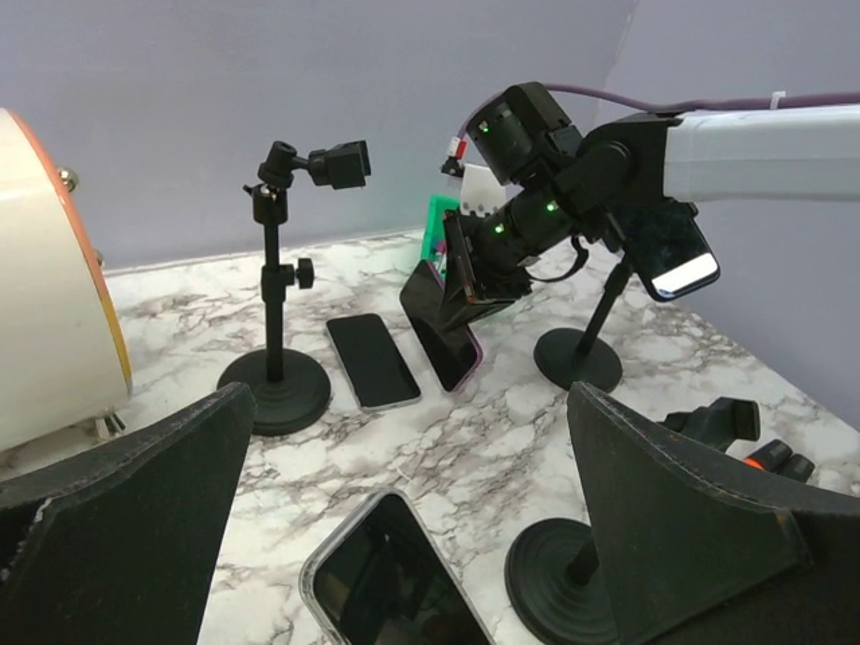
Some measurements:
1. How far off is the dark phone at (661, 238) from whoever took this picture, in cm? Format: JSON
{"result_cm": 49.8}
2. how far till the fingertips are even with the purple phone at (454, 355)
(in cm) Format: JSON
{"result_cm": 26.7}
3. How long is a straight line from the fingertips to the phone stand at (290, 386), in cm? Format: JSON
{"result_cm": 40.6}
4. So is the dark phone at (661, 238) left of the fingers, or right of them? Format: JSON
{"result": "right"}
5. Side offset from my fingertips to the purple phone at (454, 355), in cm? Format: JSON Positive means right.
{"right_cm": 2.9}
